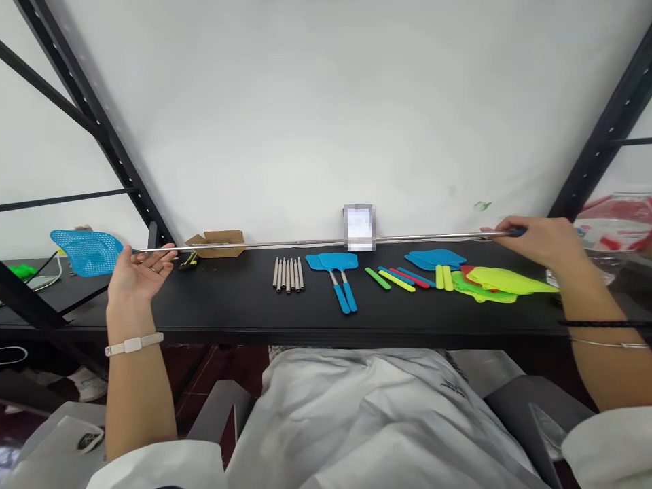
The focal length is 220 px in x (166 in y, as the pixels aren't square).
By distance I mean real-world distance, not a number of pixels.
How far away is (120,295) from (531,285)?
65.9cm

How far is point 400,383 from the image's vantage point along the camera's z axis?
0.389 m

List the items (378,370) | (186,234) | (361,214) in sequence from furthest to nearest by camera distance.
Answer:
(186,234) > (361,214) > (378,370)

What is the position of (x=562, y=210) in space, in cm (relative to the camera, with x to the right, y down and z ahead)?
(60.0, -11.6, 63.8)

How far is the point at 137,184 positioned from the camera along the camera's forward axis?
0.567 m

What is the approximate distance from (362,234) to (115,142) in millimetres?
724

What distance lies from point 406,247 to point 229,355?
1.027m

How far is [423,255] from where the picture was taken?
1.931ft

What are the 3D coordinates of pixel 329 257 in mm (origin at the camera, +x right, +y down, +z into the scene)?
(8, 47, 595)

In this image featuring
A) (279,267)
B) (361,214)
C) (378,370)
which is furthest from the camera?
(361,214)

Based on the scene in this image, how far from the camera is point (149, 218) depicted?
2.048ft

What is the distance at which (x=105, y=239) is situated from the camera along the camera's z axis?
11.21 inches

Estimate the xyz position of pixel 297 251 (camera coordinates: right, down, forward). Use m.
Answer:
(-0.087, 0.028, 0.646)

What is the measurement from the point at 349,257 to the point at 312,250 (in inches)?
4.64

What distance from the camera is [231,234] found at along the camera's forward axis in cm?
68.4

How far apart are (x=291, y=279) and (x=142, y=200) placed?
0.562 meters

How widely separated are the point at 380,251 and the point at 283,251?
28.4cm

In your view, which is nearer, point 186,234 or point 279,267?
point 279,267

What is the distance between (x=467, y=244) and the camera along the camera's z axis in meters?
0.688

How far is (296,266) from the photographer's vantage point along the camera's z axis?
55.6 centimetres

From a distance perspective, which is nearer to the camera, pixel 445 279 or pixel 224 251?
pixel 445 279

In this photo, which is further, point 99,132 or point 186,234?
point 186,234

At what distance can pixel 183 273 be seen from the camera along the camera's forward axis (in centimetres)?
58.2
